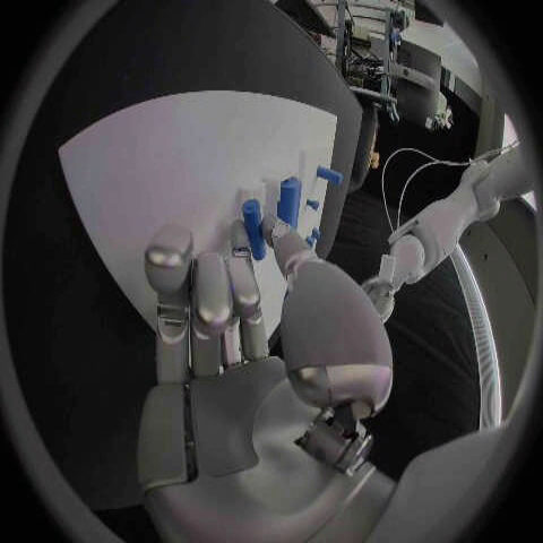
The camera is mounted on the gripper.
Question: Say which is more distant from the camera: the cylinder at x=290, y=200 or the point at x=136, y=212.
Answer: cylinder at x=290, y=200

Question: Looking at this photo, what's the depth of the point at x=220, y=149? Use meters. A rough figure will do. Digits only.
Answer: 0.10

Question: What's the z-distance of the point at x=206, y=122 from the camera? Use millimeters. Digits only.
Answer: 80

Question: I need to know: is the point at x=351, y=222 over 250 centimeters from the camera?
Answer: No.

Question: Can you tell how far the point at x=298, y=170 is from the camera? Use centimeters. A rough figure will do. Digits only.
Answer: 18

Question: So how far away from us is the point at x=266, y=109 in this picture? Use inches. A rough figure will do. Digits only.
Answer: 4

